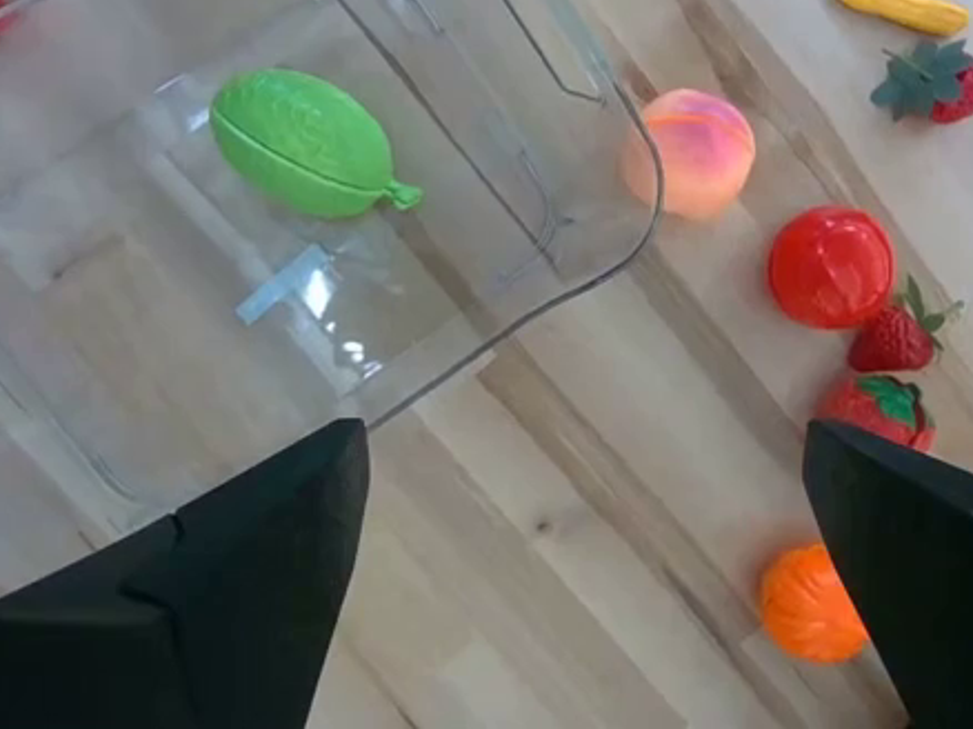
Query: If the left side of the image is trimmed away right up to the gripper, is the pink-orange peach removed?
Result: no
Query: Which of the pink-orange peach or the red tomato near 831,258 sits with a smaller gap to the image's lower border?
Result: the red tomato
Query: Hooking the red tomato near 831,258 and towing it leftward across the picture would take it which way, away from the centre or toward the centre?
Result: toward the centre
Query: In the camera image, if the gripper moves a little to the left, is it moving toward or away from the red tomato near 831,258?
Result: away from
Query: To put the pink-orange peach dead centre, is aiming the camera a bit more to the left the correct fix?
Result: no
